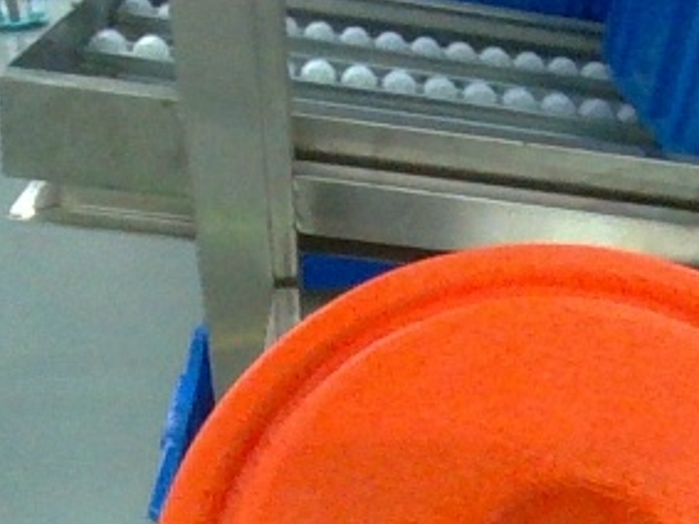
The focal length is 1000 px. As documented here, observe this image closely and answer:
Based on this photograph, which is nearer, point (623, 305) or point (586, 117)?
point (623, 305)

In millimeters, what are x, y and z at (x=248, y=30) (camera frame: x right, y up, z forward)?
(-59, 134, 610)

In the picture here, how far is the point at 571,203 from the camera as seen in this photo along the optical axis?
686 millimetres

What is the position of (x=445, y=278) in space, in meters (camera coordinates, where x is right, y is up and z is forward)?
(0.006, -0.001, 0.067)

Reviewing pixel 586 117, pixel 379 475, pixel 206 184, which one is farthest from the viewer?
pixel 586 117

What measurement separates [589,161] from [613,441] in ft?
2.184

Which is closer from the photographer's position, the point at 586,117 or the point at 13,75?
the point at 13,75

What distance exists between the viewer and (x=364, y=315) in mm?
66

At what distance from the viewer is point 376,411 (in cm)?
6.4

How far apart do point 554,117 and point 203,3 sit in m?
0.396

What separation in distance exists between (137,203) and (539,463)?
0.684 metres

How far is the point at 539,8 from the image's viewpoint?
1.184m

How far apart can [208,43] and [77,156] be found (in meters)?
0.140

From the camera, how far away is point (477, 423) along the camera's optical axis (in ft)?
0.205

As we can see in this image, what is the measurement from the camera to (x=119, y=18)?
1.015 metres

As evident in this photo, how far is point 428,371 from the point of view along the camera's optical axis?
0.210ft

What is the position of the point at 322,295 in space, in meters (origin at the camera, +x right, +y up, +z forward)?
(-0.018, -0.023, 0.663)

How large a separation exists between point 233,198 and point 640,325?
23.64 inches

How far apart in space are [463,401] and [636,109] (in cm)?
86.5

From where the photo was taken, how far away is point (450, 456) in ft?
0.205

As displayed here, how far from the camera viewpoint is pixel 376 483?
6.3cm

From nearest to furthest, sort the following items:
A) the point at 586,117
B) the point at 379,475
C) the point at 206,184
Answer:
the point at 379,475
the point at 206,184
the point at 586,117
